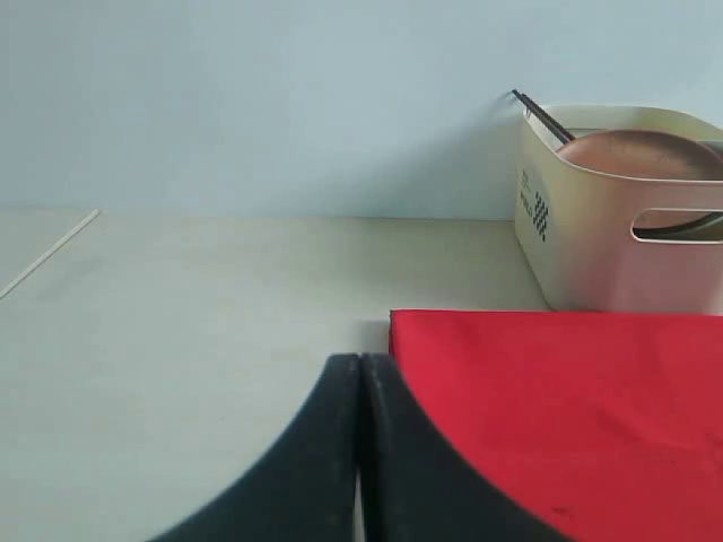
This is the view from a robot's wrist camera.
Prompt: how far away is pixel (49, 276) from the camera in this shot
[centimetres] Digits only.
Response: 56.5

Prompt: How far is pixel (278, 347) from me, looking through this camera (centimetres)? Digits only.
Response: 46.1

Prompt: How far apart, point to point, are the pale table near (192, 328) and the cloth near (565, 395) (centimetres)? Digits only.
Response: 30.6

